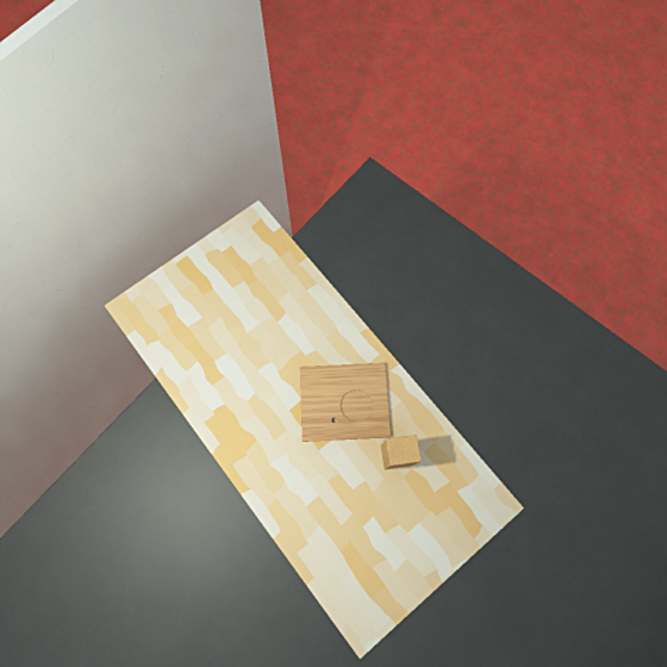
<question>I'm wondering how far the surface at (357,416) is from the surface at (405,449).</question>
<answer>12.0 centimeters.</answer>
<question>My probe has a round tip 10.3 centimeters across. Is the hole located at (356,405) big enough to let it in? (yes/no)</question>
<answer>No.</answer>
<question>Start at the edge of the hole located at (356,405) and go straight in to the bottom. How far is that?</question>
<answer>0.4 centimeters.</answer>
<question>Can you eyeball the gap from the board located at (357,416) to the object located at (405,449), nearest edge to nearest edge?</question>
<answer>1.0 centimeters.</answer>
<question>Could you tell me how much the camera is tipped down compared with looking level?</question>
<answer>73 degrees.</answer>
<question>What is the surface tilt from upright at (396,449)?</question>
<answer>90 degrees.</answer>
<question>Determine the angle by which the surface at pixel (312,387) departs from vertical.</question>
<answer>90 degrees.</answer>
